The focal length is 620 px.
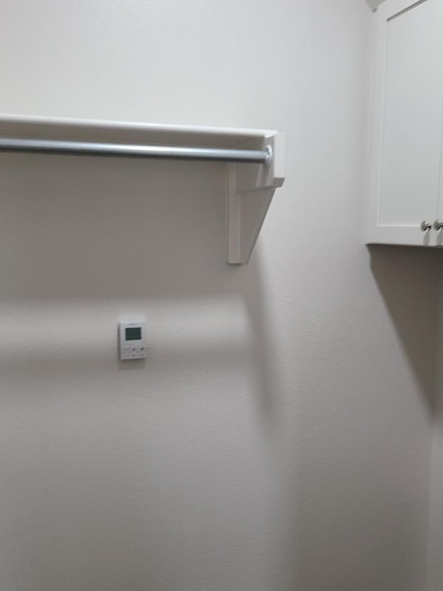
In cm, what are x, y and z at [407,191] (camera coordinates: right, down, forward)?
(53, -29, 177)

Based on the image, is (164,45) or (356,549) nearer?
(164,45)

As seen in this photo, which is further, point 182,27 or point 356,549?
point 356,549

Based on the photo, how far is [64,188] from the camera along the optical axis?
1720 millimetres

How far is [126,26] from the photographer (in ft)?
5.67

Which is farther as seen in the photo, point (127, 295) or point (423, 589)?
point (423, 589)

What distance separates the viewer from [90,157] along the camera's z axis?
171 cm

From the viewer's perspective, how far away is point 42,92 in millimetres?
1682

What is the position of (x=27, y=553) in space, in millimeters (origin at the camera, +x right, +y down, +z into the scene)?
(-555, 739, 1773)

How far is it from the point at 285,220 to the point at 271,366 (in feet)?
1.49

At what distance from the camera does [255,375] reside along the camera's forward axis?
1.94 m

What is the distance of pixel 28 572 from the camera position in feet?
5.83

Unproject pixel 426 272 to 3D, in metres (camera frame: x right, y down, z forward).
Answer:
(0.68, -0.08, 2.07)

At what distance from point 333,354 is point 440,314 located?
1.31 feet

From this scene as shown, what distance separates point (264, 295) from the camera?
6.29 feet

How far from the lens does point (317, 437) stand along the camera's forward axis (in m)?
2.02

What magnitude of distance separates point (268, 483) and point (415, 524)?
1.97 ft

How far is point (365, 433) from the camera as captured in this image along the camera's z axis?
207 centimetres

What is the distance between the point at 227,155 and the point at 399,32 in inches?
27.0

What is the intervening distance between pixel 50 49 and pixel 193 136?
0.44 meters

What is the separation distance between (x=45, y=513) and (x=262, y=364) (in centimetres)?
77
